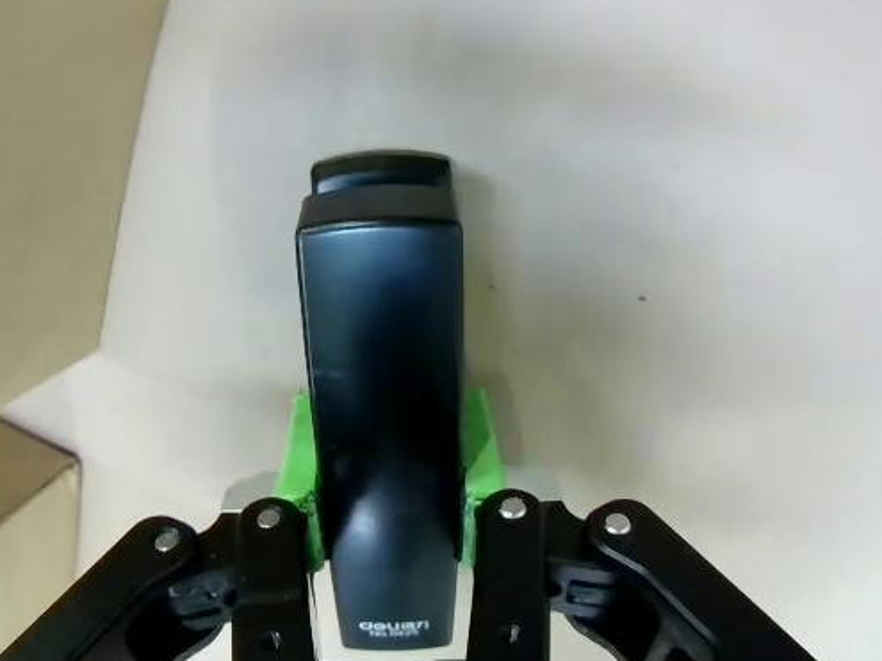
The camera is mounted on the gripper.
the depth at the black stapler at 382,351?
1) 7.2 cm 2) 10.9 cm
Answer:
2
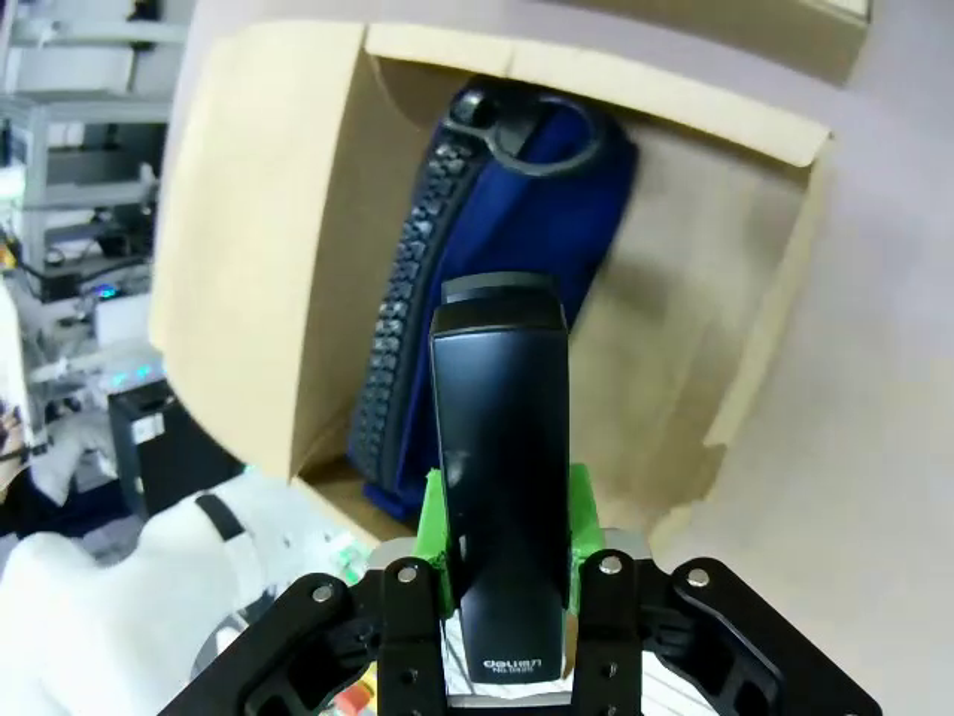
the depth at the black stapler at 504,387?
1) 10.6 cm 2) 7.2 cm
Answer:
1
